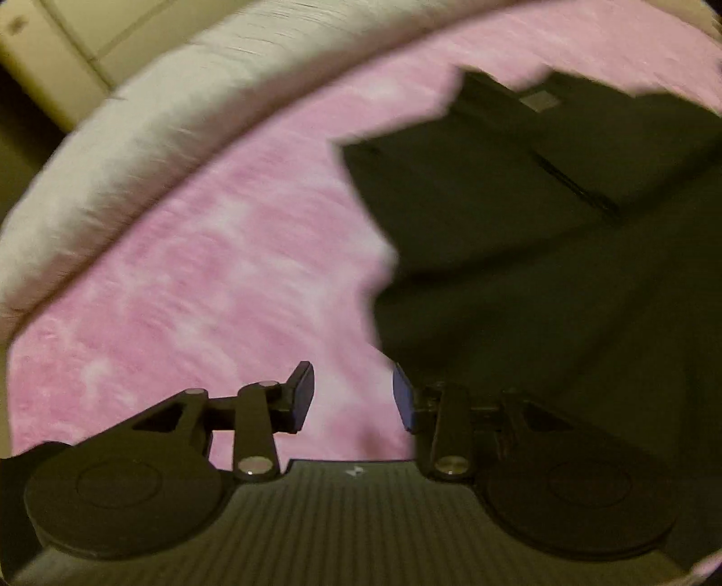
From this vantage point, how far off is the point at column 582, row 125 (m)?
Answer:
Around 0.266 meters
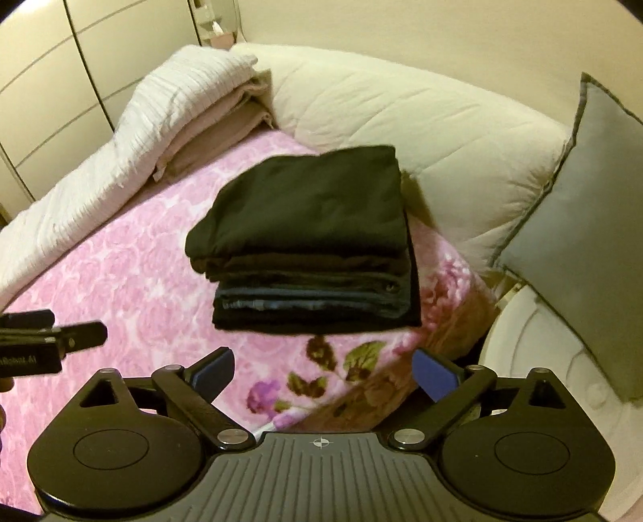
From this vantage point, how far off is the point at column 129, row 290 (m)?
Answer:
Around 0.637 meters
